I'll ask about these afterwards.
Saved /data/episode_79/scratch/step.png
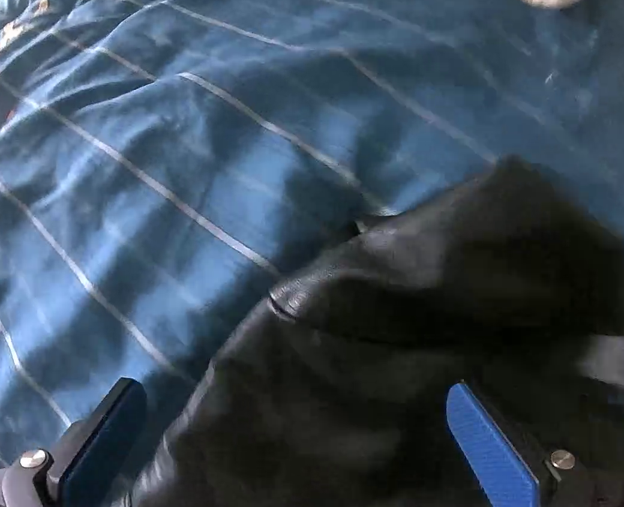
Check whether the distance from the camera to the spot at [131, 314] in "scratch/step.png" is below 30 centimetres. Yep
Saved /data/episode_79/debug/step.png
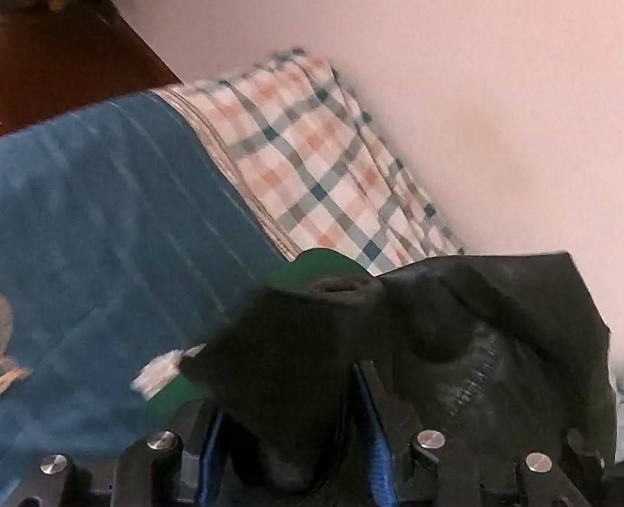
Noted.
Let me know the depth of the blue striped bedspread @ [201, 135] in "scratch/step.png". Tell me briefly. It's about 21.7 centimetres away.
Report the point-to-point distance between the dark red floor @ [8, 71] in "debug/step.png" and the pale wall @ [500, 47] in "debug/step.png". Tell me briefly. About 149.5 centimetres apart.
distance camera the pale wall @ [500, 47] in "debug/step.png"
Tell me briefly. Looks like 72.0 centimetres.
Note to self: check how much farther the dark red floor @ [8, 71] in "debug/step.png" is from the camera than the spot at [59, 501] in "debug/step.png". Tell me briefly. by 76.1 centimetres
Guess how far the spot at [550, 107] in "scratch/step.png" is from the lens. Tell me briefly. I'd estimate 22.7 centimetres.
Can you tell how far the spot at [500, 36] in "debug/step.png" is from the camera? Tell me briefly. 70.5 centimetres.
